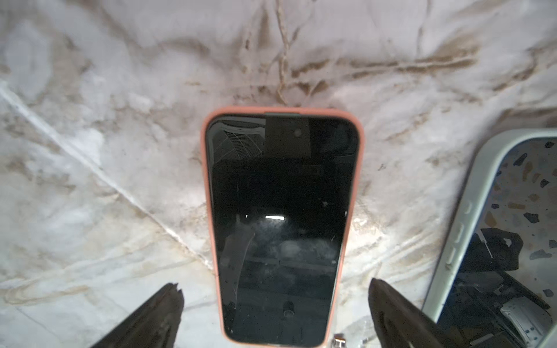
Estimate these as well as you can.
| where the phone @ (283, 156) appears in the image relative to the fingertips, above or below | Above. |
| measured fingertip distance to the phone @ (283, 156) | 6 cm. |
